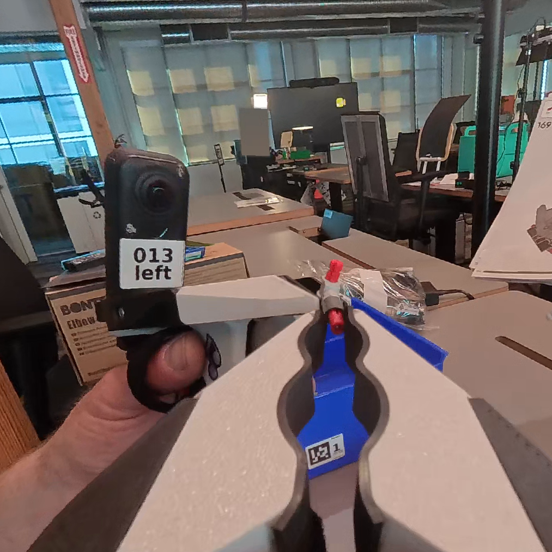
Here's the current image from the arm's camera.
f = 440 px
whether the point at (484, 484) is farther from the viewer than the point at (121, 227)
(Y/N)

N.

Of the two, the point at (131, 309) and the point at (171, 164), which one is farther back?

The point at (171, 164).

From the camera, how far is the point at (333, 366)? Report lengths in centimeters. Roughly is fine.

57 cm.

Determine the distance from the point at (171, 164) to the point at (156, 249). Report lengths in centimeters. Roughly is fine.

5 cm.

Give the depth of the point at (273, 332) relative to the camera. Report lengths in centimeters. Roughly is fine.

21 cm.

